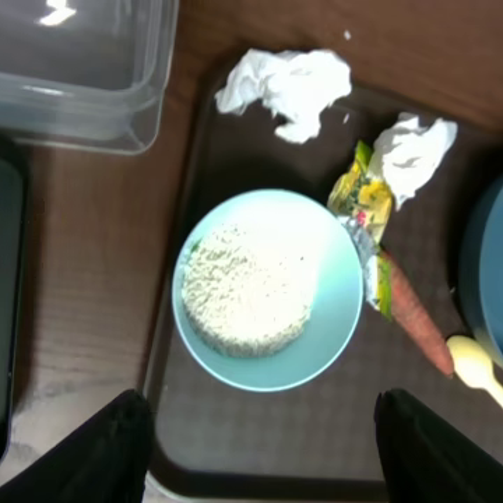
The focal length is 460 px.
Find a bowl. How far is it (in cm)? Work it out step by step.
Location: (277, 372)
Endpoints: (267, 190), (267, 390)
Span in pixels = 390 − 190 = 200 px
Actual span ≈ 12.0 cm
Depth = focal length × actual span ÷ span in pixels = 460 × 12.0 ÷ 200 = 27.6 cm
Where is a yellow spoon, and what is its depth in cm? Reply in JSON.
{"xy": [472, 361], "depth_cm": 35.8}
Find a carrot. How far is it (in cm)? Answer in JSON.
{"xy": [407, 309], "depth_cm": 32.7}
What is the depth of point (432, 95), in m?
0.364
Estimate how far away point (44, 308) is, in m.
0.275
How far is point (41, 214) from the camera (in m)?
0.274
